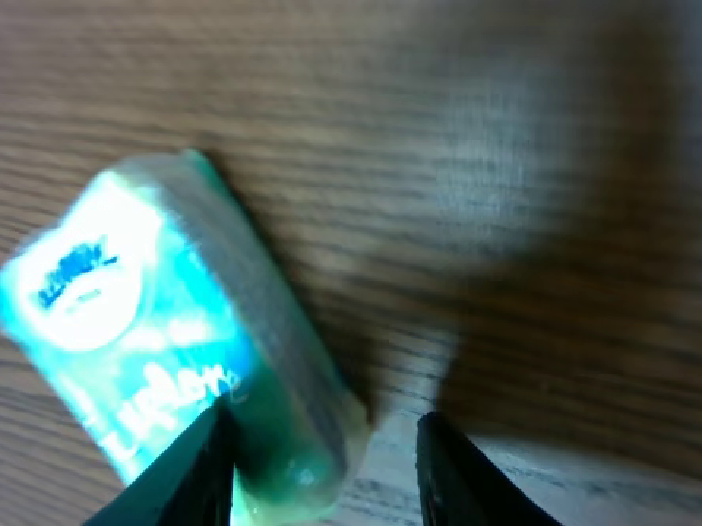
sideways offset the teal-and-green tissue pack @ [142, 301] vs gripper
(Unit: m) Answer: Left by 0.036 m.
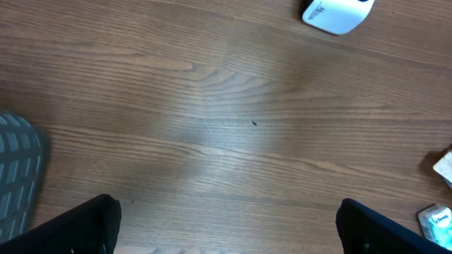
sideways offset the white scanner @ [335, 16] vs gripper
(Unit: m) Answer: Right by 0.169 m.
